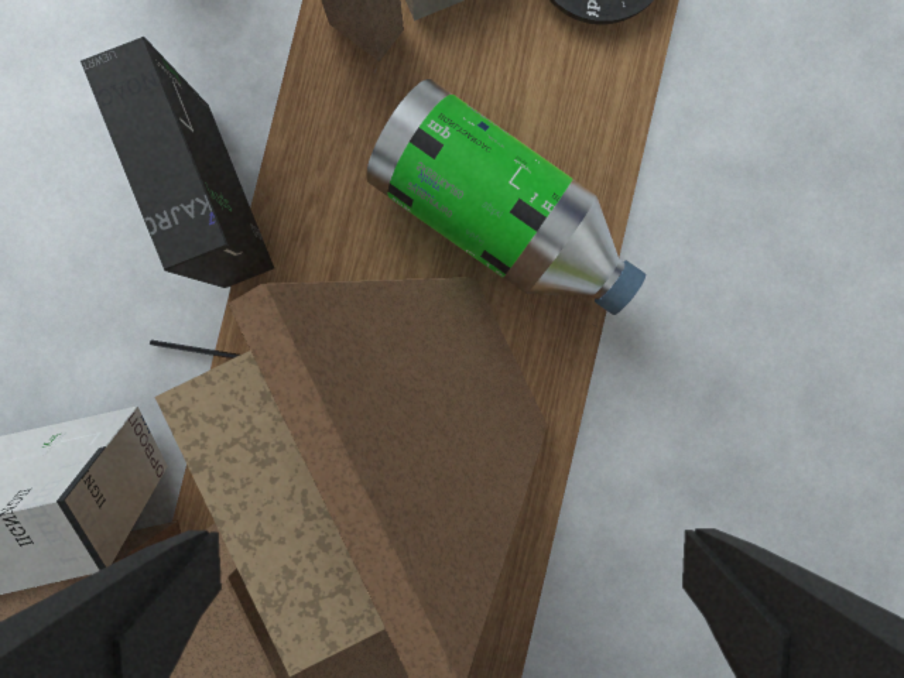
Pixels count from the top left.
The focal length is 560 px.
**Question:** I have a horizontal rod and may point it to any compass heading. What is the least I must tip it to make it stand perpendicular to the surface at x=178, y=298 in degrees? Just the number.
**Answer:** 90

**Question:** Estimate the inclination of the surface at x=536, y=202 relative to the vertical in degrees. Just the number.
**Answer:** 87

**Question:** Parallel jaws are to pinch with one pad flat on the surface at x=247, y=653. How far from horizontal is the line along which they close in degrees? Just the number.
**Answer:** 90

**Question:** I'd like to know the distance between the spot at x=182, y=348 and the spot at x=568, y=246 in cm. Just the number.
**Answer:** 24

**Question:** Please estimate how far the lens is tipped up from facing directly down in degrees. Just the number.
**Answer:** 2

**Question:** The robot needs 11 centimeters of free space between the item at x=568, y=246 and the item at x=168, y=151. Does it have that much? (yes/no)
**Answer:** No

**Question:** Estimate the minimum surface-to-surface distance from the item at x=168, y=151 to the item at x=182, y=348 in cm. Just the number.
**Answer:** 4

